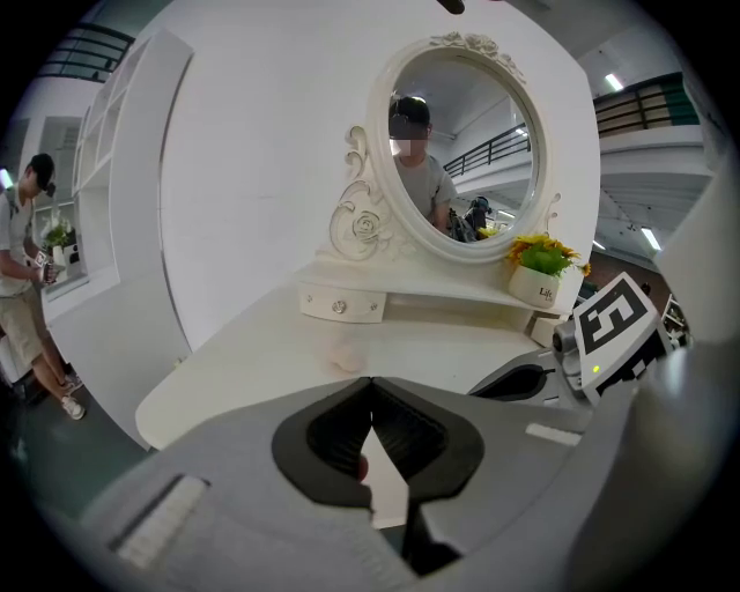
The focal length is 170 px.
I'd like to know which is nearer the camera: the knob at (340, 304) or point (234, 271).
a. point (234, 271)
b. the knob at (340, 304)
b.
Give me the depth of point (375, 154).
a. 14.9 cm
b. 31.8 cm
b.
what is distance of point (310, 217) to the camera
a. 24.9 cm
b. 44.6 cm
b.
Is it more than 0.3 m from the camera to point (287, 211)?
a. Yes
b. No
a.
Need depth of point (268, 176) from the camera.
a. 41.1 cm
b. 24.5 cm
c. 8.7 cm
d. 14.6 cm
a.
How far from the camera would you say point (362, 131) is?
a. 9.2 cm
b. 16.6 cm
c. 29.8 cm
c.
